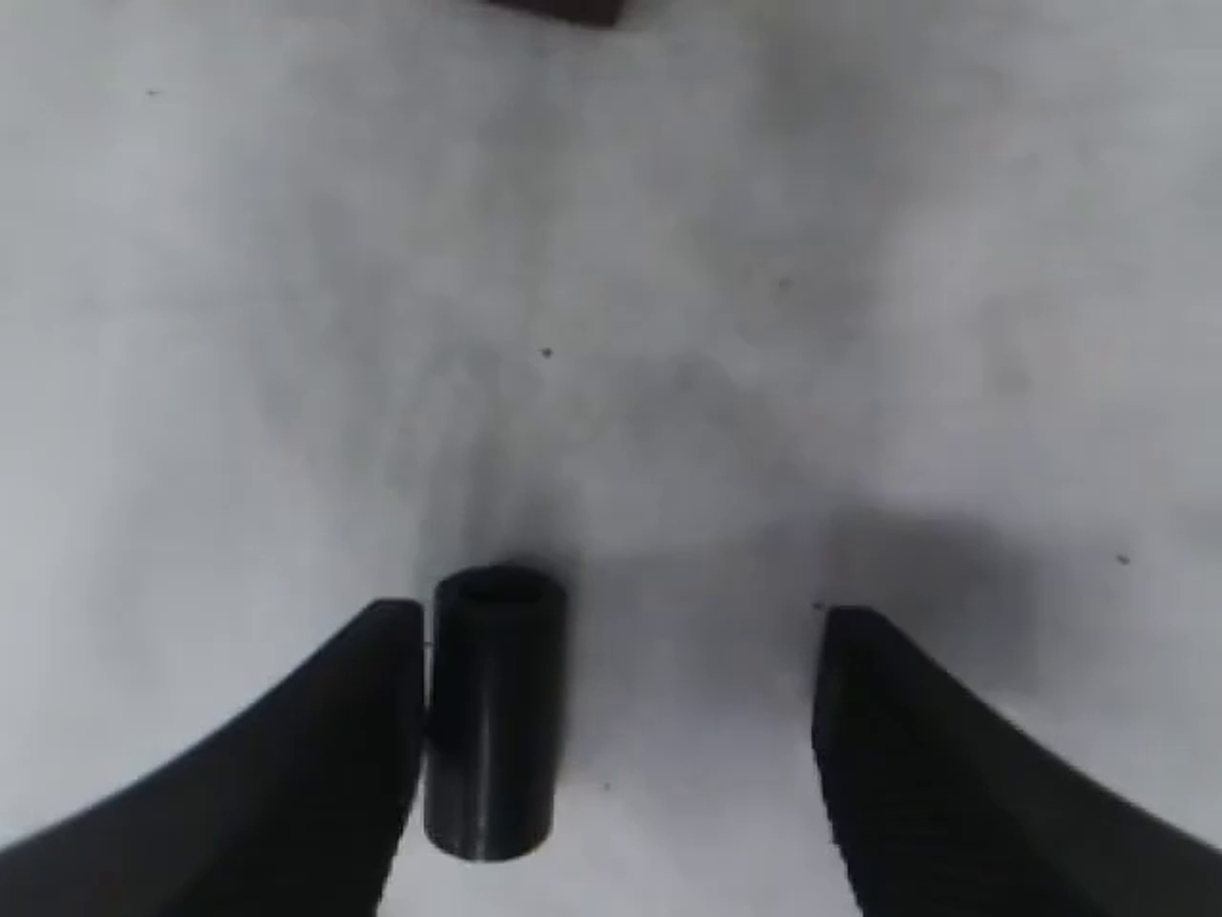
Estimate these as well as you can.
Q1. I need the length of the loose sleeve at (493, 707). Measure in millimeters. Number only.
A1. 38

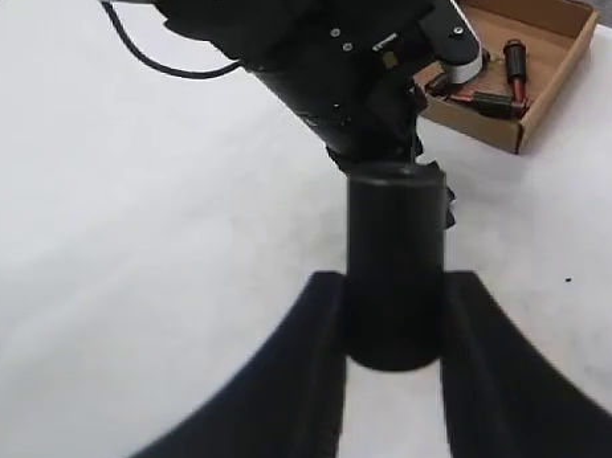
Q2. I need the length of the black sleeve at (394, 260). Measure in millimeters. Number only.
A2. 36

